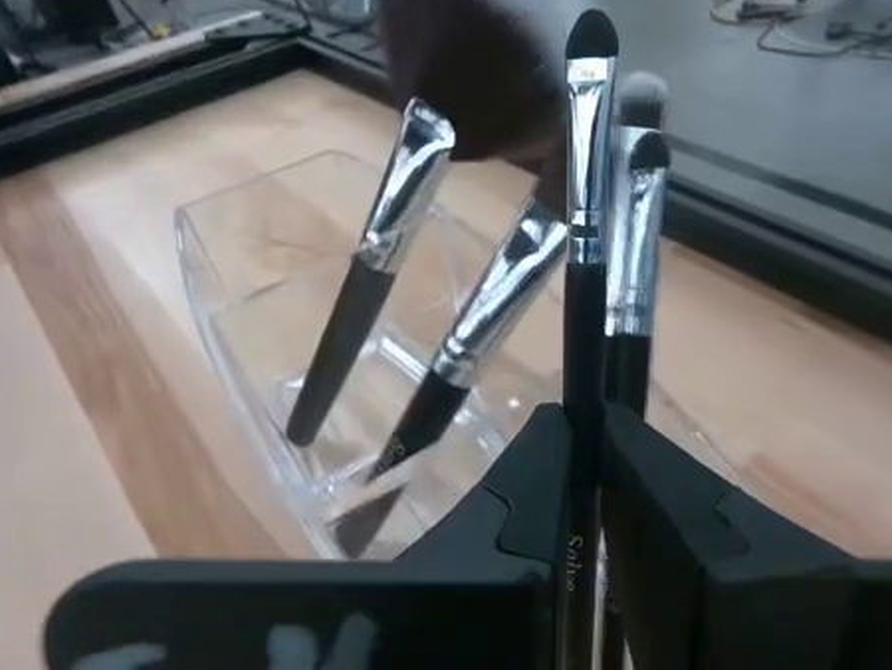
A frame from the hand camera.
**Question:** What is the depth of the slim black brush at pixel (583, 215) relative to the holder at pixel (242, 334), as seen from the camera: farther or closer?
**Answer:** closer

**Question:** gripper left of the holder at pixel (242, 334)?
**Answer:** no

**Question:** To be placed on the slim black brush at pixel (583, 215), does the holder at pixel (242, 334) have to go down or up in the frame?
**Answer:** up

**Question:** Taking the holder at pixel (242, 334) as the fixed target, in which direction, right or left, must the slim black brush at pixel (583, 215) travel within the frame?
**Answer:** left

